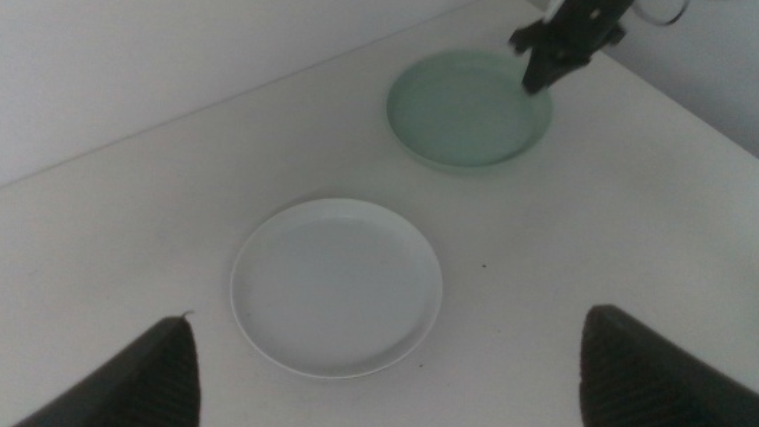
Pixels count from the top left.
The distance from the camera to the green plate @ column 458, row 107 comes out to 28.5 inches.
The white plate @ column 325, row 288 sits 22.5 inches from the camera.
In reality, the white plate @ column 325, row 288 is 7.4 inches wide.
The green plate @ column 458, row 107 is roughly 7.4 inches across.
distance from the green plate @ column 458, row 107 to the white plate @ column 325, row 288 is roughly 11.0 inches
